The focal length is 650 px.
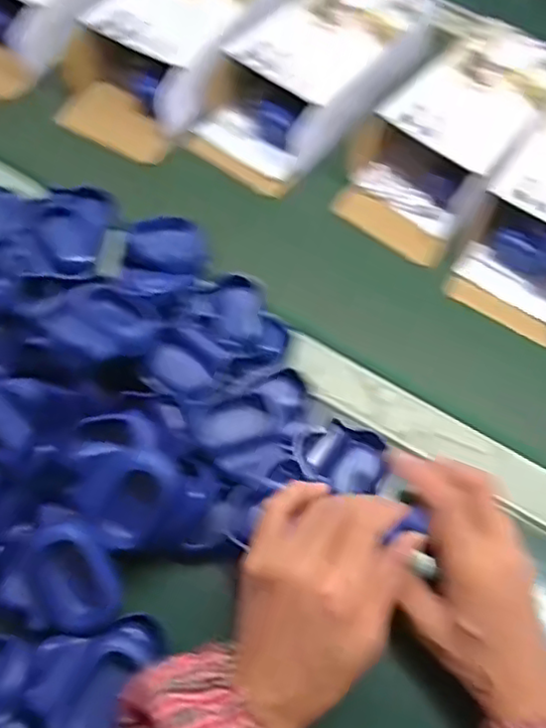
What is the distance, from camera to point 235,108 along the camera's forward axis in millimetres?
586

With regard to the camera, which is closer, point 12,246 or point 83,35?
point 12,246

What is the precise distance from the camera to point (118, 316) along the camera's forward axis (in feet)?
1.37

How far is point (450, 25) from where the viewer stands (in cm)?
59.2

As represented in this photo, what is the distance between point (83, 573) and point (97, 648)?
4.0cm

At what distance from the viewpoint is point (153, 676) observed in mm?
313

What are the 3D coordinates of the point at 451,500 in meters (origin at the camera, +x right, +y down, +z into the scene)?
(0.102, 0.078, 0.359)

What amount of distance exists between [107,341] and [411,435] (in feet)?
0.72

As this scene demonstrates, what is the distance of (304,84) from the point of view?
54.4cm

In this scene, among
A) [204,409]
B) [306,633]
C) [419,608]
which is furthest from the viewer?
[204,409]

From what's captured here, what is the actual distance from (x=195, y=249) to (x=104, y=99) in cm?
17.9

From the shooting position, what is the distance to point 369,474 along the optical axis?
0.41 meters

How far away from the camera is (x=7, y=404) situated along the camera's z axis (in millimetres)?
394

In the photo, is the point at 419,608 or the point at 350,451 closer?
the point at 419,608

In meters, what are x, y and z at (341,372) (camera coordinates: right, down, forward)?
(0.050, 0.007, 0.459)

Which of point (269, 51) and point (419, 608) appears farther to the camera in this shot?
point (269, 51)

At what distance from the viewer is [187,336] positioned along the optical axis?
43.4cm

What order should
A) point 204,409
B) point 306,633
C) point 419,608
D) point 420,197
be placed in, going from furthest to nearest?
1. point 420,197
2. point 204,409
3. point 419,608
4. point 306,633

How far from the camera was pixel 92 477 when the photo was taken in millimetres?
374

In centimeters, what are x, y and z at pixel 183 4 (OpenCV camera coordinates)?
(-7.6, -30.8, 58.3)

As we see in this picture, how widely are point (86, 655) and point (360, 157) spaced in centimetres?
42.5

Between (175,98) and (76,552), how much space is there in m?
0.37

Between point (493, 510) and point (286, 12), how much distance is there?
1.511 feet
